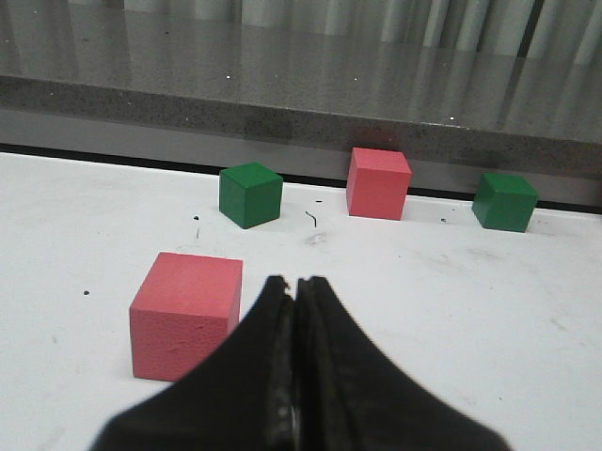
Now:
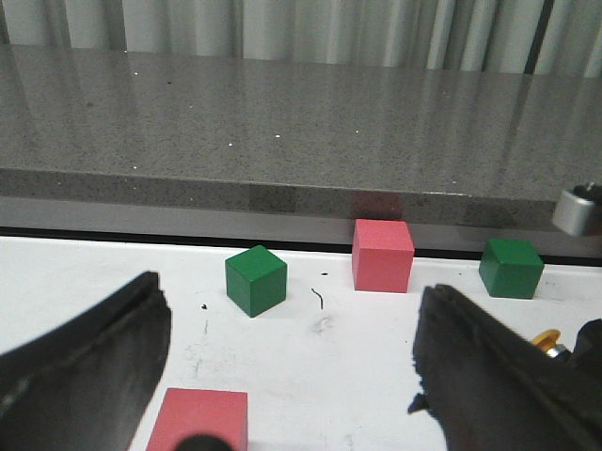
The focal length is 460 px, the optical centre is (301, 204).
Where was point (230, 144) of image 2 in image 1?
[228, 77]
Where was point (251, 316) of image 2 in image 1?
[244, 227]
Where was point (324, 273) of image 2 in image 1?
[319, 201]
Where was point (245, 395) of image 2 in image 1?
[240, 262]
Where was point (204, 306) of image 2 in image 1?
[196, 218]
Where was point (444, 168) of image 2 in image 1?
[442, 109]
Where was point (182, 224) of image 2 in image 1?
[175, 147]
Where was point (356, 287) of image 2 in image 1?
[351, 213]
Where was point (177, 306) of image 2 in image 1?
[168, 215]
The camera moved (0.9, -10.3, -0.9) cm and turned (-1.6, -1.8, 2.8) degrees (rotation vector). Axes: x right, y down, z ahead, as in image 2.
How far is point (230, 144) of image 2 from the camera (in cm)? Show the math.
Same point in image 1: (228, 77)
Lens distortion: small
Without the rotation = (228, 77) rotated by (1.6, 1.8, -2.8) degrees = (236, 67)
Disparity in y = 67 - 144 = -77 px
Pixels from centre = 67 - 204 = -137 px
Depth = (focal length * move down - pixels from centre * move ahead) / disparity = (460 * (-10.3) - (-137) * (-0.9)) / (-77) = (-4738 - 123.3) / (-77) = -4861.3 / (-77) = 63.1 cm
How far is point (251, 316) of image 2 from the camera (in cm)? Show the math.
Same point in image 1: (244, 227)
Lens distortion: small
Without the rotation = (244, 227) rotated by (1.6, 1.8, -2.8) degrees = (260, 216)
Disparity in y = 216 - 316 = -100 px
Pixels from centre = 216 - 204 = 12 px
Depth = (focal length * move down - pixels from centre * move ahead) / disparity = (460 * (-10.3) - 12 * (-0.9)) / (-100) = (-4738 - (-10.8)) / (-100) = -4727.2 / (-100) = 47.3 cm
